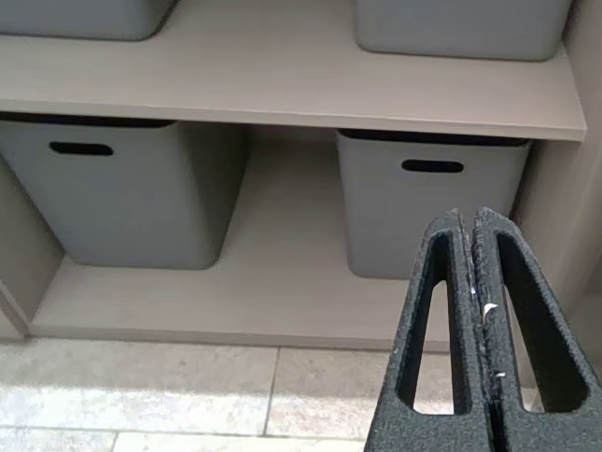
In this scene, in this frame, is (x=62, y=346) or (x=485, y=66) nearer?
(x=485, y=66)

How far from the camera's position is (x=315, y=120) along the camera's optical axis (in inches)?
24.67

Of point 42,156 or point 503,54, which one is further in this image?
point 42,156

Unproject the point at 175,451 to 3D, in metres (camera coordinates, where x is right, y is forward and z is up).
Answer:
(-0.165, 0.852, -0.305)

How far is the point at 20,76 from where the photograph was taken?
684mm

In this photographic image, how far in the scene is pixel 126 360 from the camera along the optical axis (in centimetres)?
95.6

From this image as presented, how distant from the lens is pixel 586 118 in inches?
22.85

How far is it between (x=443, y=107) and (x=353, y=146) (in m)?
0.169

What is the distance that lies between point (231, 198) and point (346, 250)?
0.696 feet

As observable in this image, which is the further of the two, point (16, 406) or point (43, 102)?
point (16, 406)

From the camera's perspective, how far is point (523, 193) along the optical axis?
82.0 cm

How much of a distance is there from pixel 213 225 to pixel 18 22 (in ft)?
1.209

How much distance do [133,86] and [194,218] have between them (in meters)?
0.286

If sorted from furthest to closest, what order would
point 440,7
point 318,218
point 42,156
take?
point 318,218, point 42,156, point 440,7

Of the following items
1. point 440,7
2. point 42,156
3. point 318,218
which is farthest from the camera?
point 318,218

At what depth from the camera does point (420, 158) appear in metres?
0.754

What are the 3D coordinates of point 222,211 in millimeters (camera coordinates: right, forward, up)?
(-118, 1008, 22)

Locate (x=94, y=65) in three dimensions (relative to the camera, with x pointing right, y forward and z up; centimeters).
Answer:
(-20.9, 69.2, 16.7)

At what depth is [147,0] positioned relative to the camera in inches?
27.19

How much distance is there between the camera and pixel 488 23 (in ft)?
2.058

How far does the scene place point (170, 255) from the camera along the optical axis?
985 mm

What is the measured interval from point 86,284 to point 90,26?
0.438m

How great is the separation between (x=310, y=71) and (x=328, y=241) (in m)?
0.413
